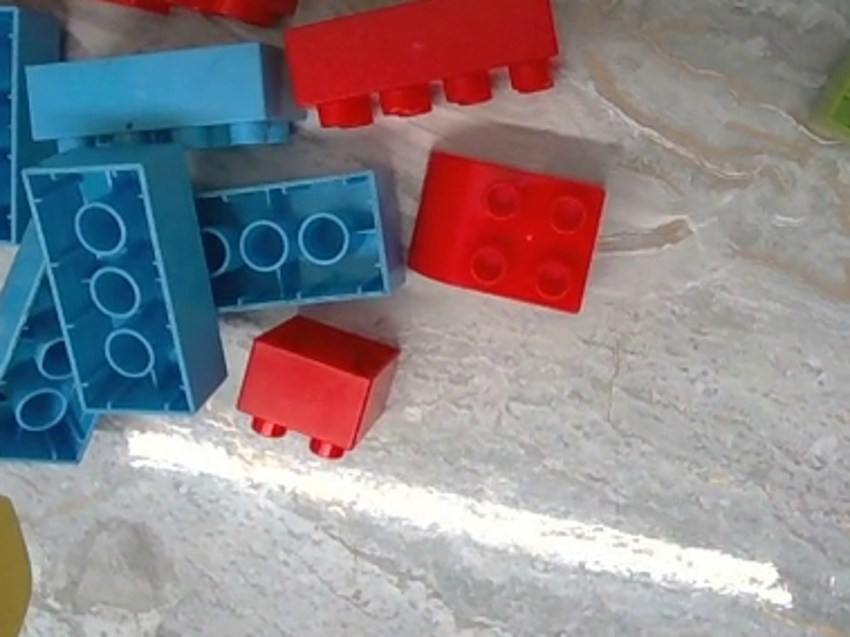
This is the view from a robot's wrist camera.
Drawing a vertical line through the red square brick @ 507,229, how many of the small red brick @ 315,384 and the red square brick @ 507,229 lie strictly to its left in the picture: none or one?
one

If the robot finishes with the small red brick @ 315,384 and moves on to the red square brick @ 507,229, is its sideways motion in the image to the right or left?
right

